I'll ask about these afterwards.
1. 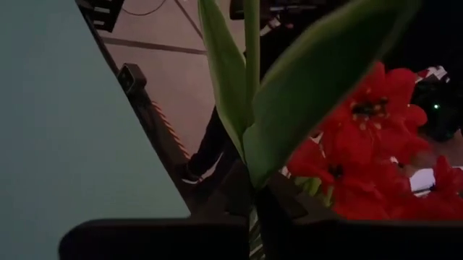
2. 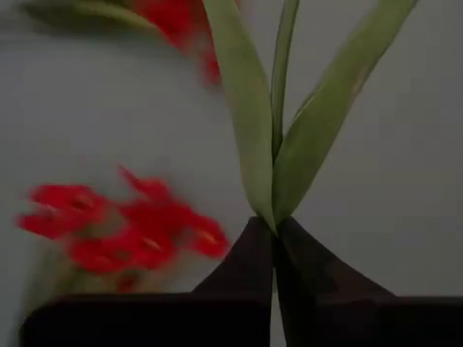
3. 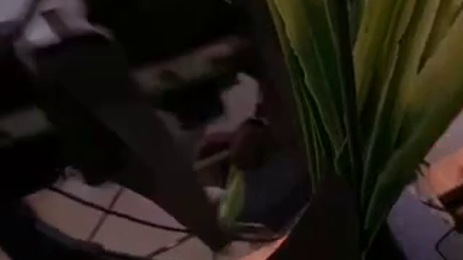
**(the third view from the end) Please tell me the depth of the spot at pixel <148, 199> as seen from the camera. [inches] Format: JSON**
{"result_in": 14.2}

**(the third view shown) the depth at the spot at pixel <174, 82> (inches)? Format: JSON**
{"result_in": 7.6}

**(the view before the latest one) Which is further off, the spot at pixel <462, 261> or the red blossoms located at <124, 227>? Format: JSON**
{"result": "red blossoms located at <124, 227>"}

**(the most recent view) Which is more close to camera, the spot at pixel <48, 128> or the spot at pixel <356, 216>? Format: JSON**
{"result": "spot at pixel <356, 216>"}

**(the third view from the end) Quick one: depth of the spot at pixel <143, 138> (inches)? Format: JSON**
{"result_in": 16.4}

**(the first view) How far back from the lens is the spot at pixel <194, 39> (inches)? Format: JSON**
{"result_in": 104.5}

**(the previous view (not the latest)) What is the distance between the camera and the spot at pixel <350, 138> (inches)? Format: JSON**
{"result_in": 8.1}

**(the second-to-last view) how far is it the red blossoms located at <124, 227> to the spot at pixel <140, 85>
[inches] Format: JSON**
{"result_in": 4.5}

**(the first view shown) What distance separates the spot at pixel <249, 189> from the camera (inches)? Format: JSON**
{"result_in": 3.0}

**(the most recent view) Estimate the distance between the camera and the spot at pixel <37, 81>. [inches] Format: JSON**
{"result_in": 6.7}

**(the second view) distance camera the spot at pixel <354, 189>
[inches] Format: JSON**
{"result_in": 7.8}

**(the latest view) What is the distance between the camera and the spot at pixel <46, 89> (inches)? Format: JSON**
{"result_in": 6.8}

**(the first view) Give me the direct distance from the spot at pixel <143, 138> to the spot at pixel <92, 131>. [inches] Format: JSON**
{"result_in": 3.2}

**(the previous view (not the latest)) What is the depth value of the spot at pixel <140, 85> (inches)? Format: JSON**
{"result_in": 10.1}

